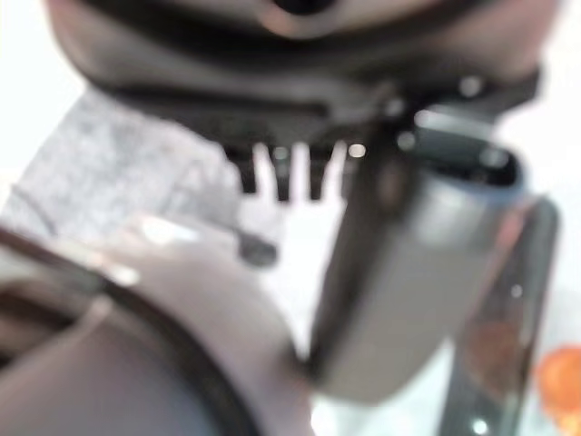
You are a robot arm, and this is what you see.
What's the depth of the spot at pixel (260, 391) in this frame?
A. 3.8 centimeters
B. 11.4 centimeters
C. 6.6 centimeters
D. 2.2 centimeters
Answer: C.
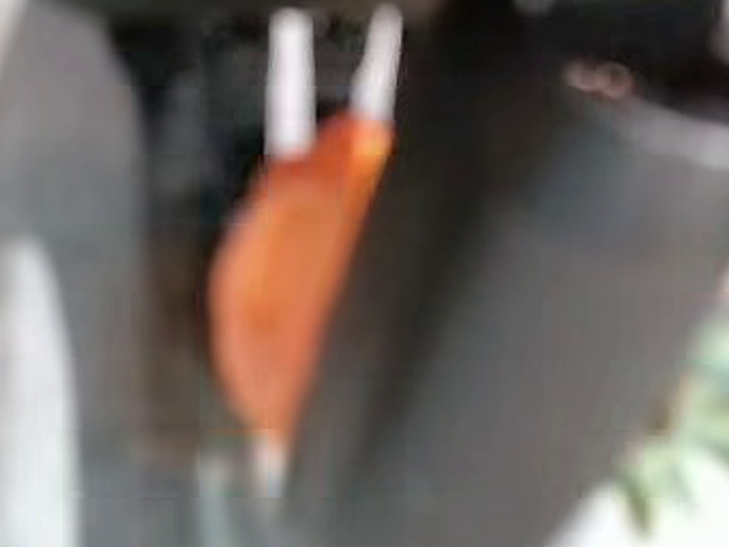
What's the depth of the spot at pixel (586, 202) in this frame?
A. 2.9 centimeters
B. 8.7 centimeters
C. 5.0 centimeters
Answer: C.
